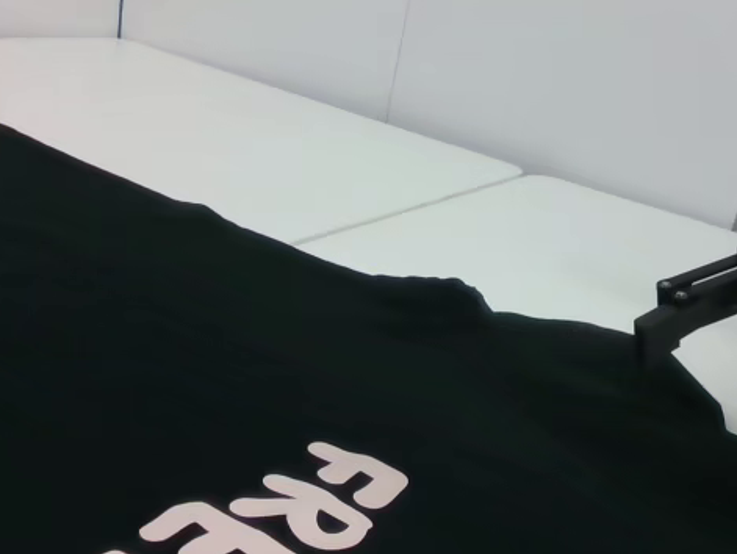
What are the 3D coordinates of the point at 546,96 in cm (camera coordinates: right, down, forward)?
(17.0, -17.3, 93.0)

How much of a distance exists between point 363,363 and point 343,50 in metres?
0.61

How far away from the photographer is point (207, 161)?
0.76 meters

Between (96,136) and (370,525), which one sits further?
(96,136)

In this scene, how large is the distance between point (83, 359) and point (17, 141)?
0.31 meters

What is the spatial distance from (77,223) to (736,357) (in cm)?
40.9

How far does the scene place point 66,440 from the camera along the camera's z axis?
0.38 meters

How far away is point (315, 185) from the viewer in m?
0.76

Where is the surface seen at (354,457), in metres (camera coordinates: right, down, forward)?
(-0.006, 0.077, 0.400)

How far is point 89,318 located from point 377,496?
0.18 m

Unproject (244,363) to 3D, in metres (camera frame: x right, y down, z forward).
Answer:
(-0.060, 0.042, 0.458)

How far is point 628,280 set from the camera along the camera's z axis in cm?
68.8

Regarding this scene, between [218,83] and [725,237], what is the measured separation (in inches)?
20.70

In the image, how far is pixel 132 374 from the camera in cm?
43.1

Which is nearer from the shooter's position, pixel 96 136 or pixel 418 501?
pixel 418 501

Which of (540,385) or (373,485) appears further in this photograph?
(540,385)

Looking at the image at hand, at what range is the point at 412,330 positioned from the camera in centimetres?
51.8

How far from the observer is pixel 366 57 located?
1008 mm

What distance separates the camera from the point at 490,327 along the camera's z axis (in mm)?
534

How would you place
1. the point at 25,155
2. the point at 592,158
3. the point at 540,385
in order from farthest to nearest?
the point at 592,158
the point at 25,155
the point at 540,385

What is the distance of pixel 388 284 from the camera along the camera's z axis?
56.8 cm

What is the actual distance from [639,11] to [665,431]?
0.52 meters

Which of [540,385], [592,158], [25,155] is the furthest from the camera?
[592,158]
